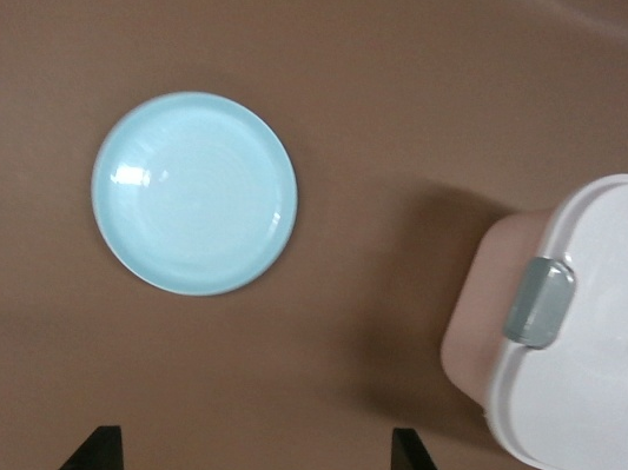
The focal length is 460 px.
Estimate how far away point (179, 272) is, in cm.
43.8
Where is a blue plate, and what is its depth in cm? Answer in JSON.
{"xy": [196, 190], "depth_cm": 43.6}
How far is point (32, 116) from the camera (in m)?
0.414
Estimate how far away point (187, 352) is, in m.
0.454
